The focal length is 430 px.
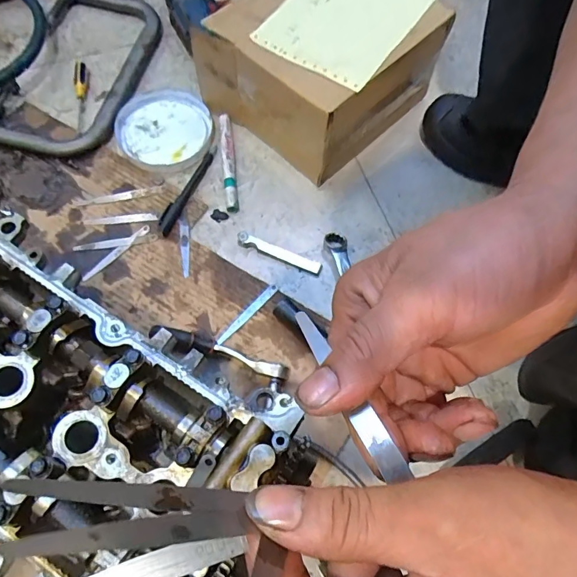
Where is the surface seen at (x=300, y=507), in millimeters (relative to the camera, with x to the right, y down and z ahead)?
(4, 71, 128)

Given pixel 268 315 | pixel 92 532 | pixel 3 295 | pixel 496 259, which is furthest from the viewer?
pixel 268 315

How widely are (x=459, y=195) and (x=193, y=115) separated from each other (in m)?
0.36

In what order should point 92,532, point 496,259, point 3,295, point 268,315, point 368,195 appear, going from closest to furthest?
1. point 92,532
2. point 496,259
3. point 3,295
4. point 268,315
5. point 368,195

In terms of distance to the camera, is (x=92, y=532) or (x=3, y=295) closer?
(x=92, y=532)

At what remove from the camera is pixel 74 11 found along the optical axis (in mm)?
701

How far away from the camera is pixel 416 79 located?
58.2 centimetres

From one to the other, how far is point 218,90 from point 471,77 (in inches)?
14.01

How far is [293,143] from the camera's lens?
0.56 meters

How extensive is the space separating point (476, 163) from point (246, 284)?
12.37 inches

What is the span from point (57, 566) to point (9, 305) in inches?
7.93

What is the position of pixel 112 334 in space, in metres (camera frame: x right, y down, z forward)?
(-0.142, 0.040, 0.344)

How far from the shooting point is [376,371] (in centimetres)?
15.5

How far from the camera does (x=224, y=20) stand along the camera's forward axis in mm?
536

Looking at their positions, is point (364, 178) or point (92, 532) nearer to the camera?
point (92, 532)

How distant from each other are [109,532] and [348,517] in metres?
0.07

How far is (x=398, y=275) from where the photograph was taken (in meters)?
0.16

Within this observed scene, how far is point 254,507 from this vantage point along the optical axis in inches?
5.14

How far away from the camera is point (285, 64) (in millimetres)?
512

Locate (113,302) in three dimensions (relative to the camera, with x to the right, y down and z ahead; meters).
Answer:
(-0.198, 0.020, 0.488)

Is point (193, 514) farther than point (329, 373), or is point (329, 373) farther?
point (329, 373)

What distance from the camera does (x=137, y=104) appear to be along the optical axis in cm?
61.4

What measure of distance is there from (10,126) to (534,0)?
0.60 meters
